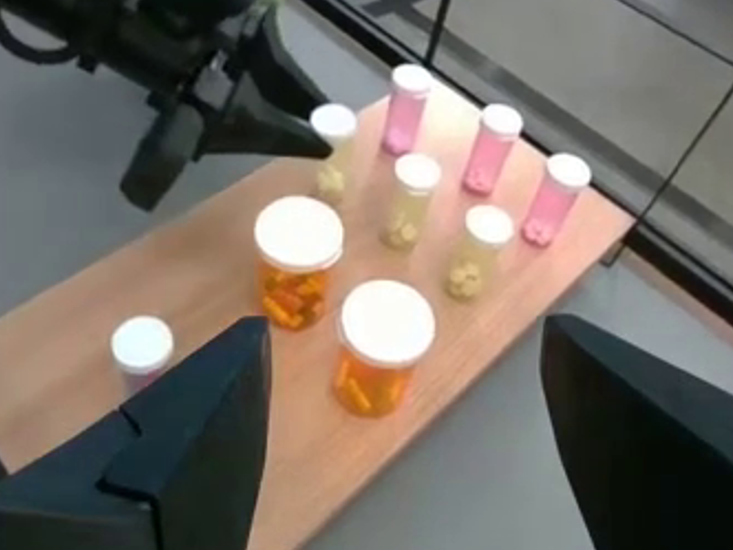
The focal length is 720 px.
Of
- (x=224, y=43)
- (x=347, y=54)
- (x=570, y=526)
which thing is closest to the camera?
(x=224, y=43)

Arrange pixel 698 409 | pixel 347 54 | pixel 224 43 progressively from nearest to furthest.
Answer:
pixel 698 409 → pixel 224 43 → pixel 347 54

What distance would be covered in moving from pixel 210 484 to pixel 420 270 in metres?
0.37

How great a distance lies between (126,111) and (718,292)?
0.45 meters

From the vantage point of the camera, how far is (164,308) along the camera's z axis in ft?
1.33

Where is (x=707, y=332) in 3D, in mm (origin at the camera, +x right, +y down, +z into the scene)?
(234, 39, 496)

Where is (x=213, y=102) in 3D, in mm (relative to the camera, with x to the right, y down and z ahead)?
(-79, -89, 364)

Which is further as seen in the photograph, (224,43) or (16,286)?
(16,286)

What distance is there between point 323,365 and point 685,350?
25.3 cm

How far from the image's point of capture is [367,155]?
0.49 m

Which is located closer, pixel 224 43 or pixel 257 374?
pixel 257 374

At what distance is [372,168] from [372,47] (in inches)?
8.09

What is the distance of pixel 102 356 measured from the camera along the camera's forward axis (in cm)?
38.0

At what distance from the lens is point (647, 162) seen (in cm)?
189.2

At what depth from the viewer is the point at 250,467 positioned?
0.305ft

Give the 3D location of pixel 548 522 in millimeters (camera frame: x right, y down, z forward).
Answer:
(101, 136, 406)

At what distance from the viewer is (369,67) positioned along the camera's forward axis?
62.6 centimetres

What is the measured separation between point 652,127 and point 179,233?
1837mm

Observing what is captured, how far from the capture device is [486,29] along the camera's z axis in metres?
2.19

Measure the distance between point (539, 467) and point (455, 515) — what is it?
0.197ft

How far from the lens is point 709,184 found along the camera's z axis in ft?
6.12

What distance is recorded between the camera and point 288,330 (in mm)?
404

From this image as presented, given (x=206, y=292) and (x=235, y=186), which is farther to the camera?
(x=235, y=186)
